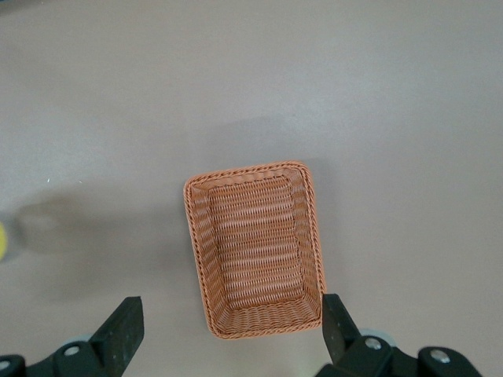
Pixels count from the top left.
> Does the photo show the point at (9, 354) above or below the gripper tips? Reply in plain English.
The point at (9, 354) appears below the gripper tips in the photo.
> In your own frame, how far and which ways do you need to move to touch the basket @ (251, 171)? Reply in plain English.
1.2 cm to the right, 4.6 cm up and 41.6 cm forward from the fingertips.
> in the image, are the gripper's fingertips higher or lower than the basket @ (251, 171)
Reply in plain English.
In the image, the gripper's fingertips appear lower than the basket @ (251, 171).
